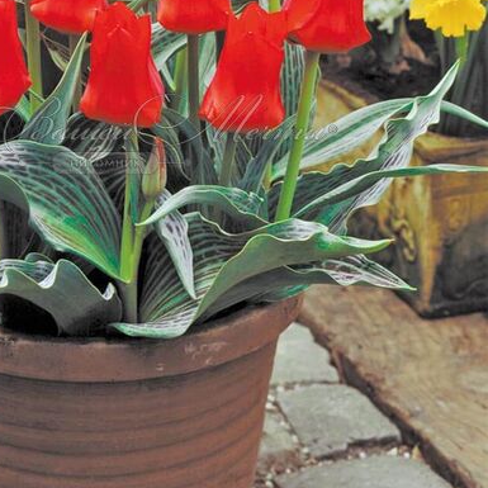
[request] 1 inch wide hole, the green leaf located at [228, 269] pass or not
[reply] nope
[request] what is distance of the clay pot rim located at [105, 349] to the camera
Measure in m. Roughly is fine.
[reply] approximately 1.33 metres
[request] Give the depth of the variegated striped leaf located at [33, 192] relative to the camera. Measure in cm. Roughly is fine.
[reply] approximately 131 centimetres
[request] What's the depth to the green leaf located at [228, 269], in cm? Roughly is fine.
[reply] approximately 128 centimetres
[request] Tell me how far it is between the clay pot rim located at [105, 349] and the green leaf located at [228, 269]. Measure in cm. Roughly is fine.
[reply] approximately 10 centimetres
